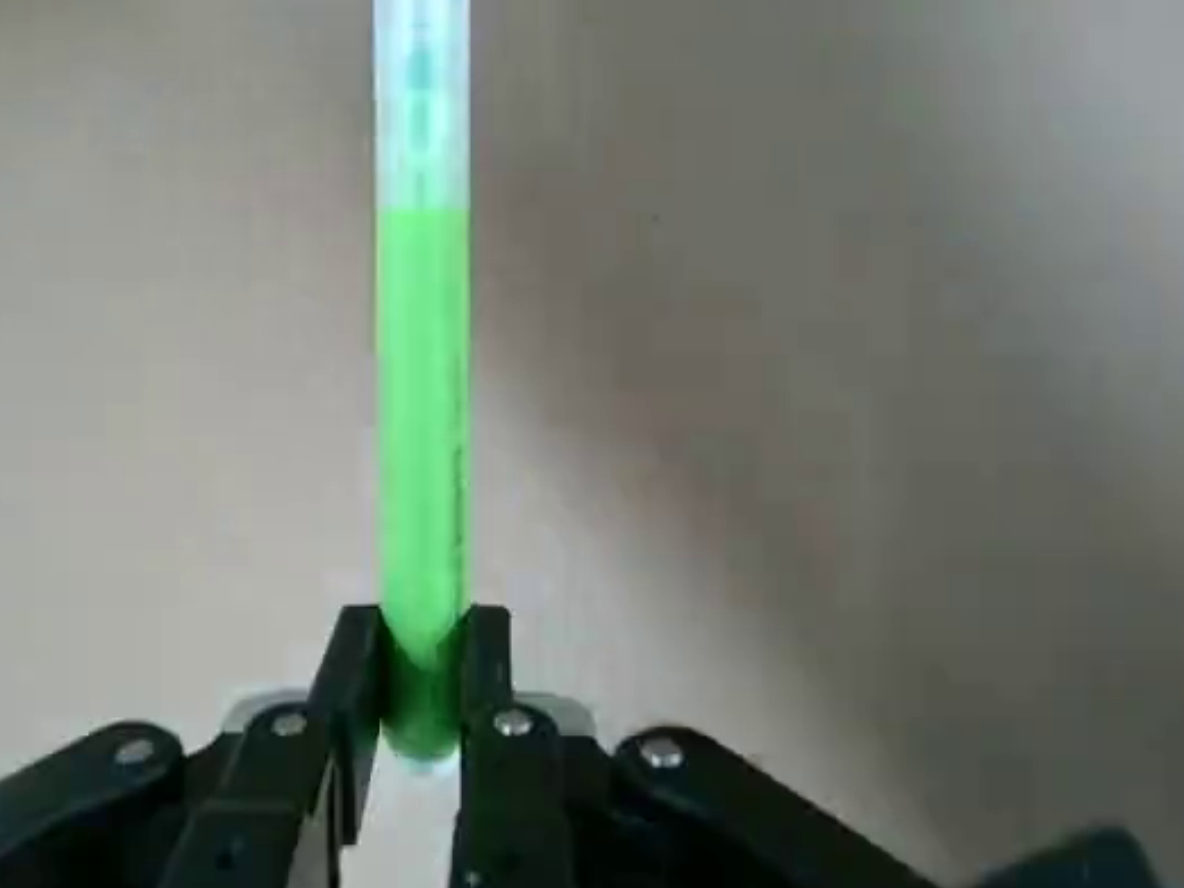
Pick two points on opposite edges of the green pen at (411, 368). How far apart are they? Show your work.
Actual size ≈ 1.5 cm
Edge pixels: (377, 369), (468, 368)
Apparent size = sqrt((468 - 377)^2 + (369 - 368)^2) = 91 px
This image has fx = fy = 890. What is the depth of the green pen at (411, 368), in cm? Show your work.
Depth = focal length * actual size / apparent size = 890 * 1.5 / 91 = 14.7 cm
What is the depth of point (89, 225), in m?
0.41
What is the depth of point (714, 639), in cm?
39.6
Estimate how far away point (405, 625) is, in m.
0.14
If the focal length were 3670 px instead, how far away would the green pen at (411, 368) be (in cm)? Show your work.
Depth = focal length * actual size / apparent size = 3670 * 1.5 / 91 = 60.5 cm
